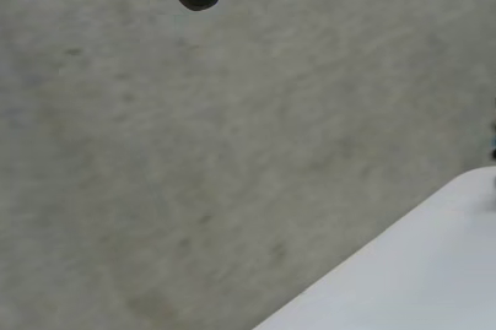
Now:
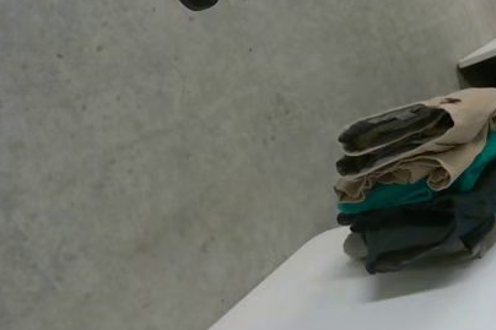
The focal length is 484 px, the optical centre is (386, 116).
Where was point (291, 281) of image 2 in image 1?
[441, 210]
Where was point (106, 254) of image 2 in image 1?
[288, 168]
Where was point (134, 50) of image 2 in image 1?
out of view
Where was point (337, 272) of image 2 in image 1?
[488, 206]
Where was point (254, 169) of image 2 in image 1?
[409, 105]
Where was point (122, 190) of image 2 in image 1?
[299, 115]
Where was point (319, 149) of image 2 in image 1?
[469, 89]
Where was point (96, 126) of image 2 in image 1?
[280, 58]
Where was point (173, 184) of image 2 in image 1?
[340, 113]
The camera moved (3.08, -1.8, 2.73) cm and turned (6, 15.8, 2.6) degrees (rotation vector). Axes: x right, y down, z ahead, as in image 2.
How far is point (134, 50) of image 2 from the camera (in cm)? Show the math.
Match in image 1: out of view, so can't triangulate
Depth ≈ 74.6 cm
